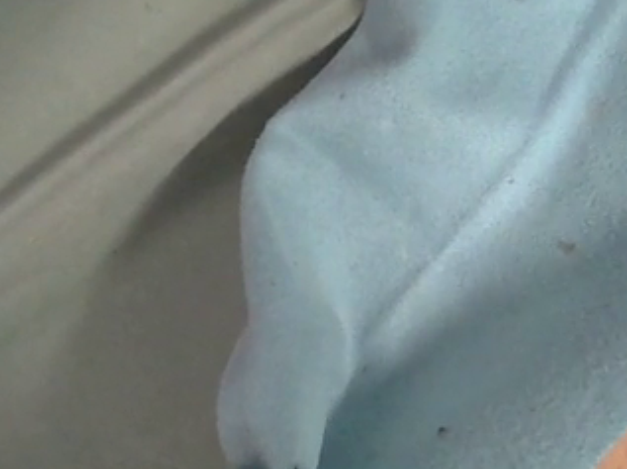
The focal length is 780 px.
How far from the light-blue cloth at pixel (x=586, y=163) is the point at (x=169, y=319)? Reply in plain English.
=> Close to 0.068 m.
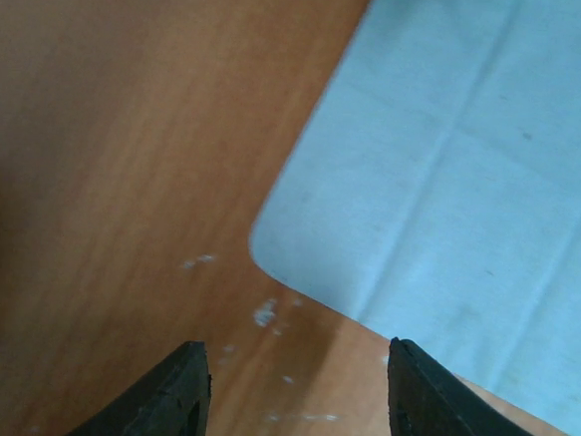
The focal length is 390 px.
How far from the cloth at pixel (x=454, y=181) is the point at (x=297, y=27)? Reply in plain English.
=> Close to 0.069 m.
